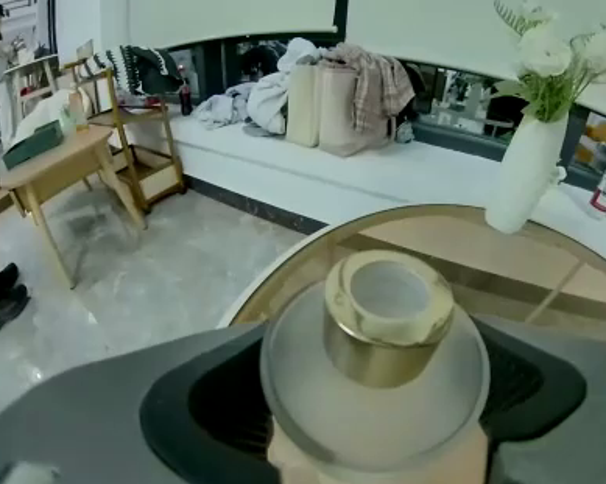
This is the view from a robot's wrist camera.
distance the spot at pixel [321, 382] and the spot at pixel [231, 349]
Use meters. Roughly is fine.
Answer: approx 0.03 meters
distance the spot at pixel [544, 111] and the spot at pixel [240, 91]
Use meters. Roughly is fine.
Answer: approx 1.23 meters
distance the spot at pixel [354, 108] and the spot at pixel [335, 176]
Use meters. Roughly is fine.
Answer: approx 0.24 meters
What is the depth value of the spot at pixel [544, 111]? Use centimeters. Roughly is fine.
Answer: Around 15 centimeters.
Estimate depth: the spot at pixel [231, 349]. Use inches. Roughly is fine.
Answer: Estimated at 3 inches.
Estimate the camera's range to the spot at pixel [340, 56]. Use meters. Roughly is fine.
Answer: Its depth is about 0.57 meters.
